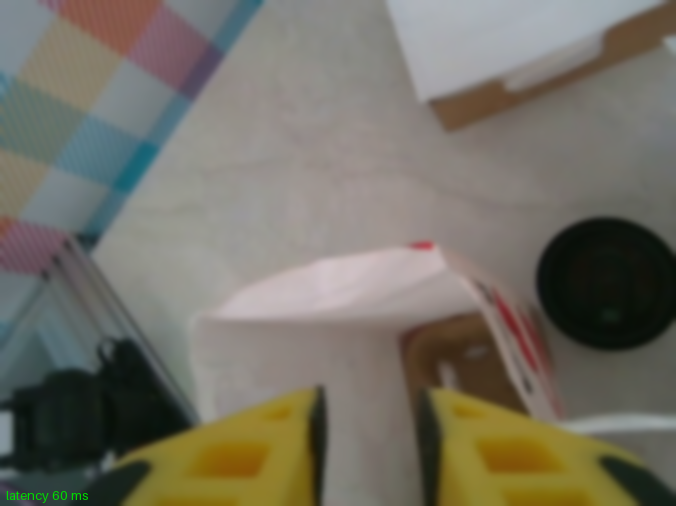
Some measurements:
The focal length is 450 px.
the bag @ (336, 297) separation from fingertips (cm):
10.0
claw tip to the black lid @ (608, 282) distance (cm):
28.2
